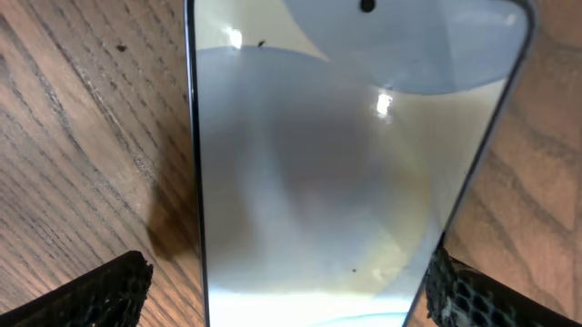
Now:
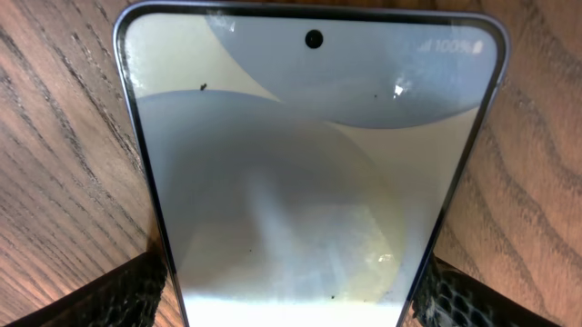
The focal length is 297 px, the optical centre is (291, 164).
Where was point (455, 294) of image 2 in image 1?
on the gripper
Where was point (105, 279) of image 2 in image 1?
on the gripper
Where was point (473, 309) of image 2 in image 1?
on the gripper
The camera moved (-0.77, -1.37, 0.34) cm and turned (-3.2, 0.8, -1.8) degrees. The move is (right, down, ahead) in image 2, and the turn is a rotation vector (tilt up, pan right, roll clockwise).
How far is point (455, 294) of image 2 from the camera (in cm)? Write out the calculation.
In image 1: it moves with the camera, so can't triangulate
Depth ≈ 7.4 cm
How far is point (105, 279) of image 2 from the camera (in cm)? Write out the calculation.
In image 1: it moves with the camera, so can't triangulate
Depth ≈ 7.2 cm
